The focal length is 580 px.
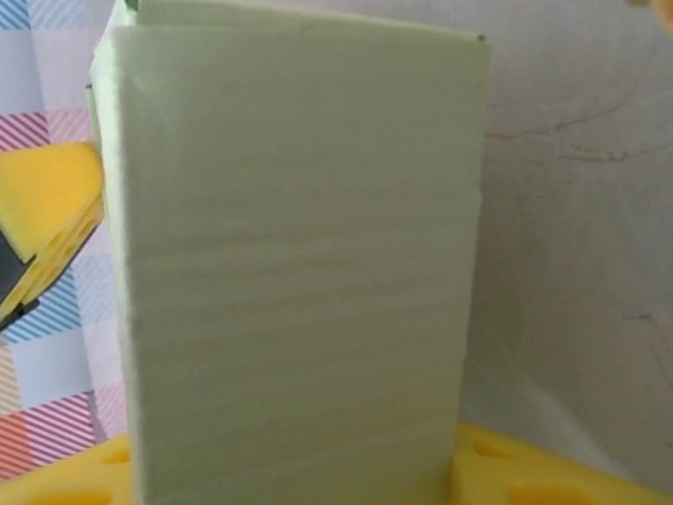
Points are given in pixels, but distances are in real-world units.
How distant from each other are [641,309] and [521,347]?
0.082 ft

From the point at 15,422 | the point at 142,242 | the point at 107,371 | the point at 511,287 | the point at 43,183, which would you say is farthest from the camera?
the point at 15,422

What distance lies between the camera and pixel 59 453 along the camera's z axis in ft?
2.320

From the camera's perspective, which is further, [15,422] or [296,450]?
[15,422]

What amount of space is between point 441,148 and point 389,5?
64mm

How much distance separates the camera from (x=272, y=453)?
0.219 ft

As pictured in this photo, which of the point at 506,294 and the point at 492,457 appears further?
the point at 506,294

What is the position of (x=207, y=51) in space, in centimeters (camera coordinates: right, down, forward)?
(-1.2, -1.9, 5.3)

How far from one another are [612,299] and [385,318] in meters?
0.043

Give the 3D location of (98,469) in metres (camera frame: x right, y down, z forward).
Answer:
(-0.031, 0.028, 0.073)

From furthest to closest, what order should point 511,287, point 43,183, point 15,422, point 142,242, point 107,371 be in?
1. point 15,422
2. point 107,371
3. point 43,183
4. point 511,287
5. point 142,242

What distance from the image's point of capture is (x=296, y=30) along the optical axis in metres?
0.057

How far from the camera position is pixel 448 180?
6.9 centimetres

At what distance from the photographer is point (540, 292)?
102 millimetres

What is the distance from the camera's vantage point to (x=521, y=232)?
0.103 meters

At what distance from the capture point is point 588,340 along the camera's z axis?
0.096 m

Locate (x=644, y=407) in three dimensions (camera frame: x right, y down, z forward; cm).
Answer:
(4.7, 2.4, 9.1)

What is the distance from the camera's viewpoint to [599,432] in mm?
99

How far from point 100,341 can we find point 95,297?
0.053 m

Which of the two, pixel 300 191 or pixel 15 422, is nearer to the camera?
pixel 300 191

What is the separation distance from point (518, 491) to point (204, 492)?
38 millimetres

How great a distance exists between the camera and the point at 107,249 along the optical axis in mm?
423

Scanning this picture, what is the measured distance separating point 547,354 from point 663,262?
0.090ft
